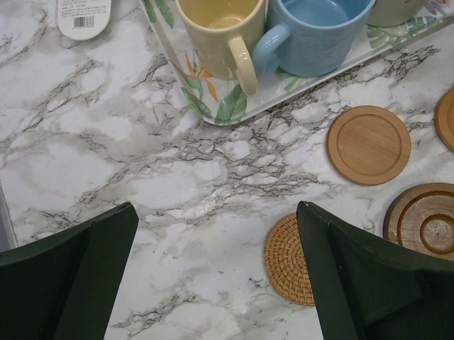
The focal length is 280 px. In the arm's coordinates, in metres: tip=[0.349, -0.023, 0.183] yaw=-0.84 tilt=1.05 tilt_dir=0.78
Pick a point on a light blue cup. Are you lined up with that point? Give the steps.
Light blue cup: at (308, 40)
Going straight down, the gripper lands at: (235, 215)
Offset right in the picture ≈ 0.074 m
Offset up in the picture ≈ 0.157 m
Picture right, in the arm's axes = (cos(yaw), sin(yaw)) = (cos(-0.84), sin(-0.84)) = (0.667, -0.745)
Picture up, in the arm's axes = (-sin(yaw), cos(yaw)) = (0.745, 0.667)
Move = offset right × picture right + offset up × picture up = 0.074 × (0.667, -0.745) + 0.157 × (0.745, 0.667) = (0.166, 0.050) m
New position = tip + move = (0.349, -0.023) + (0.166, 0.050) = (0.515, 0.027) m
Distance to move = √(0.166² + 0.050²) = 0.173 m
Lined up (within 0.02 m)? 0.173 ≥ 0.02, so no
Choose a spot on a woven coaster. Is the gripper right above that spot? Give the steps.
Woven coaster: at (284, 256)
Going straight down, the gripper lands at: (235, 215)
Offset right in the picture ≈ 0.052 m
Offset up in the picture ≈ -0.045 m
Picture right, in the arm's axes = (cos(yaw), sin(yaw)) = (cos(-0.84), sin(-0.84)) = (0.667, -0.745)
Picture up, in the arm's axes = (-sin(yaw), cos(yaw)) = (0.745, 0.667)
Move = offset right × picture right + offset up × picture up = 0.052 × (0.667, -0.745) + (-0.045) × (0.745, 0.667) = (0.001, -0.069) m
New position = tip + move = (0.349, -0.023) + (0.001, -0.069) = (0.350, -0.092) m
Distance to move = √(0.001² + (-0.069)²) = 0.069 m
Lined up (within 0.02 m)? 0.069 ≥ 0.02, so no
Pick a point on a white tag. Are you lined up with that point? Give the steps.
White tag: at (82, 19)
Going straight down, the gripper lands at: (235, 215)
Offset right in the picture ≈ -0.185 m
Offset up in the picture ≈ 0.241 m
Picture right, in the arm's axes = (cos(yaw), sin(yaw)) = (cos(-0.84), sin(-0.84)) = (0.667, -0.745)
Picture up, in the arm's axes = (-sin(yaw), cos(yaw)) = (0.745, 0.667)
Move = offset right × picture right + offset up × picture up = -0.185 × (0.667, -0.745) + 0.241 × (0.745, 0.667) = (0.056, 0.299) m
New position = tip + move = (0.349, -0.023) + (0.056, 0.299) = (0.405, 0.276) m
Distance to move = √(0.056² + 0.299²) = 0.304 m
Lined up (within 0.02 m)? 0.304 ≥ 0.02, so no
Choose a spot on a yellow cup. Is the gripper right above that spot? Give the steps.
Yellow cup: at (213, 23)
Going straight down, the gripper lands at: (235, 215)
Offset right in the picture ≈ -0.021 m
Offset up in the picture ≈ 0.221 m
Picture right, in the arm's axes = (cos(yaw), sin(yaw)) = (cos(-0.84), sin(-0.84)) = (0.667, -0.745)
Picture up, in the arm's axes = (-sin(yaw), cos(yaw)) = (0.745, 0.667)
Move = offset right × picture right + offset up × picture up = -0.021 × (0.667, -0.745) + 0.221 × (0.745, 0.667) = (0.151, 0.163) m
New position = tip + move = (0.349, -0.023) + (0.151, 0.163) = (0.500, 0.140) m
Distance to move = √(0.151² + 0.163²) = 0.222 m
Lined up (within 0.02 m)? 0.222 ≥ 0.02, so no
